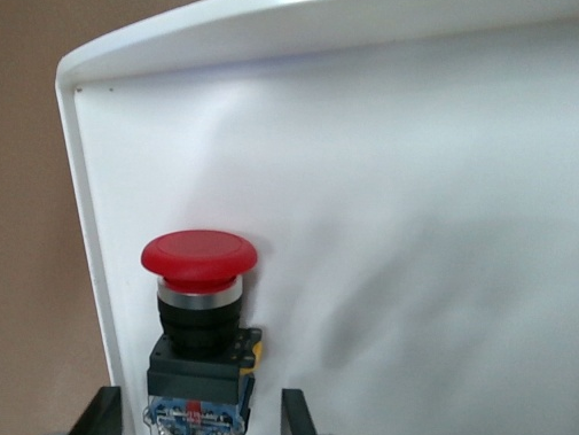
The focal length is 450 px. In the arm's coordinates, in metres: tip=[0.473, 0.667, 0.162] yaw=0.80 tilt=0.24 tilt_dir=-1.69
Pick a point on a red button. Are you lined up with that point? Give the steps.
Red button: pixel (198, 324)
Going straight down, the gripper lands at: (215, 383)
Error right in the image ≈ -0.007 m
Error up in the image ≈ 0.023 m
Image right, in the arm's axes = (cos(yaw), sin(yaw)) = (cos(0.80), sin(0.80)) = (0.697, 0.717)
Image up, in the arm's axes = (-sin(yaw), cos(yaw)) = (-0.717, 0.697)
Move = error right × image right + error up × image up = -0.007 × (0.697, 0.717) + 0.023 × (-0.717, 0.697) = (-0.021, 0.011) m
New position = tip + move = (0.473, 0.667) + (-0.021, 0.011) = (0.452, 0.678) m
Length of the move = √((-0.021)² + 0.011²) = 0.024 m
Lined up (within 0.02 m)? 0.024 ≥ 0.02, so no
